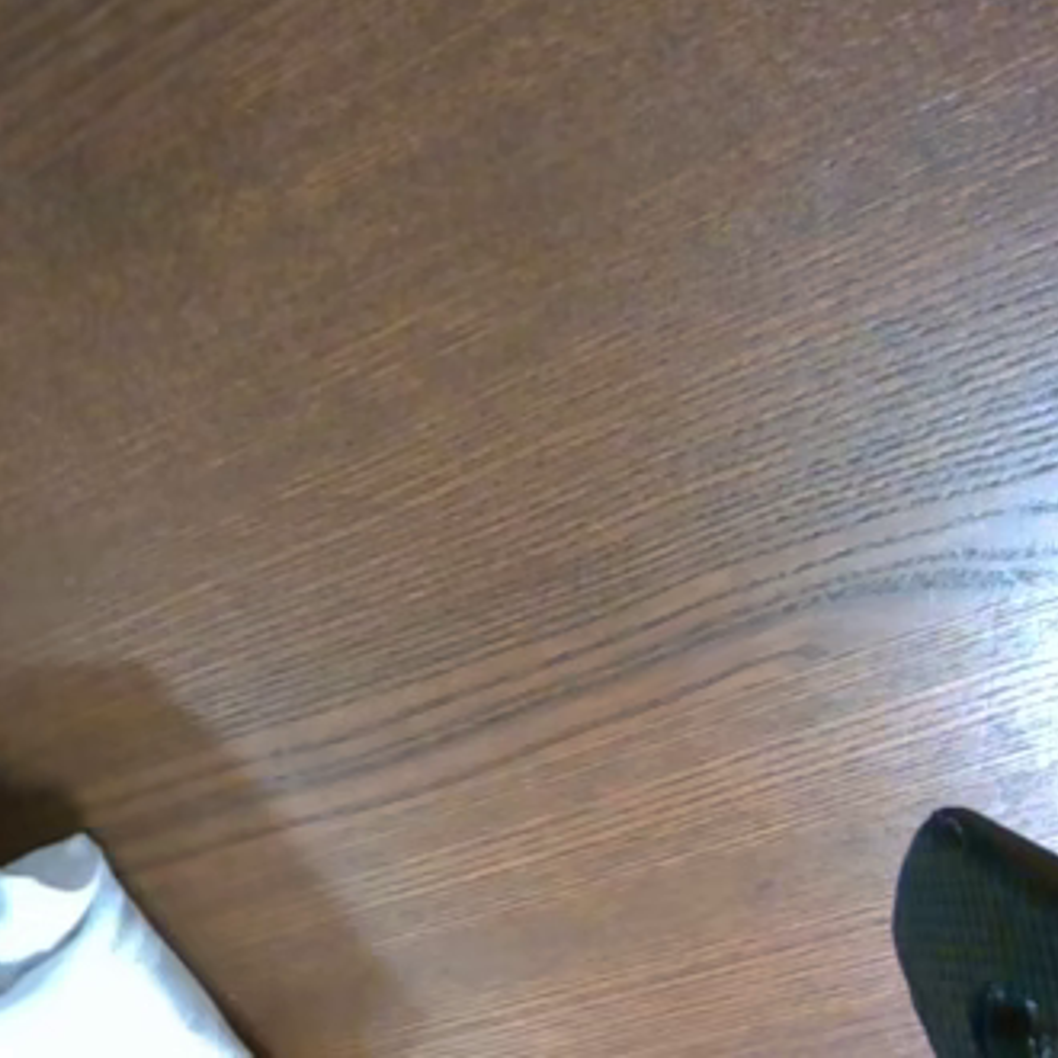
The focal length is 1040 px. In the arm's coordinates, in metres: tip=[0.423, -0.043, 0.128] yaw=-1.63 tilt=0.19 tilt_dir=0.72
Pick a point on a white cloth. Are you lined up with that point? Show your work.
White cloth: pixel (56, 979)
Spot straight below the gripper: (501, 458)
Error right in the image ≈ -0.110 m
Error up in the image ≈ -0.141 m
Image right, in the arm's axes = (cos(yaw), sin(yaw)) = (cos(-1.63), sin(-1.63)) = (-0.059, -0.998)
Image up, in the arm's axes = (-sin(yaw), cos(yaw)) = (0.998, -0.059)
Move = error right × image right + error up × image up = -0.110 × (-0.059, -0.998) + (-0.141) × (0.998, -0.059) = (-0.134, 0.118) m
Target = tip + move = (0.423, -0.043) + (-0.134, 0.118) = (0.289, 0.075) m
Length of the move = √((-0.134)² + 0.118²) = 0.179 m
Lined up (within 0.02 m)? 0.179 ≥ 0.02, so no
